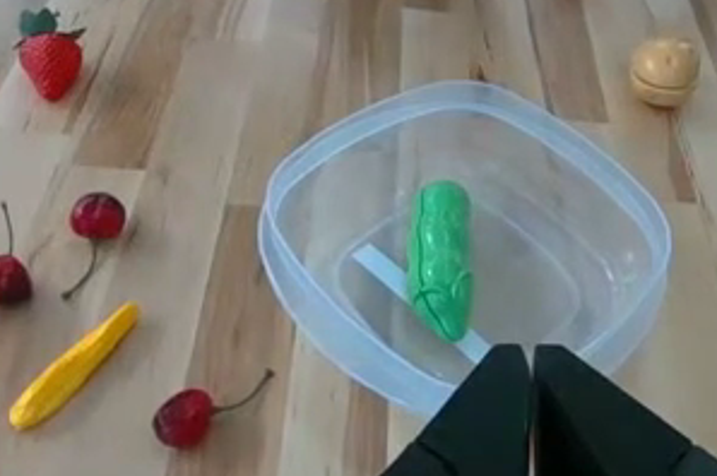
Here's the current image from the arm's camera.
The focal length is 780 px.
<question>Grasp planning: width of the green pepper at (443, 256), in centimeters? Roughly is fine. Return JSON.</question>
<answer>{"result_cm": 3}</answer>
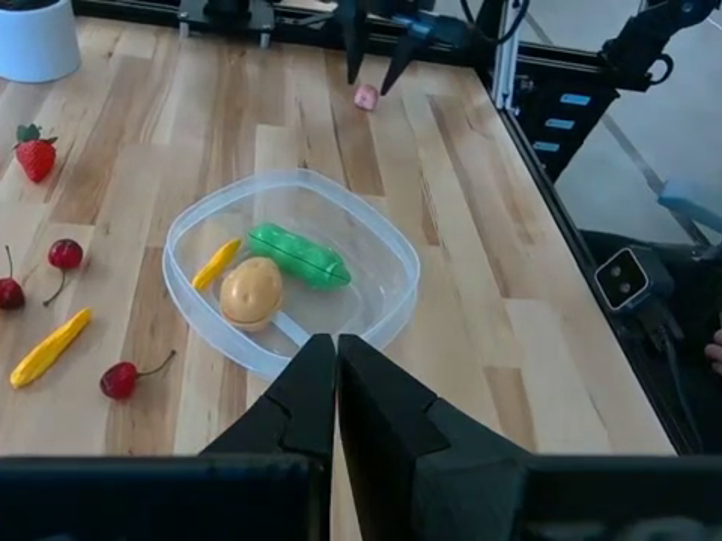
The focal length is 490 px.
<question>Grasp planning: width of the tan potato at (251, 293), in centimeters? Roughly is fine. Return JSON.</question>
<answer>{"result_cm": 5}</answer>
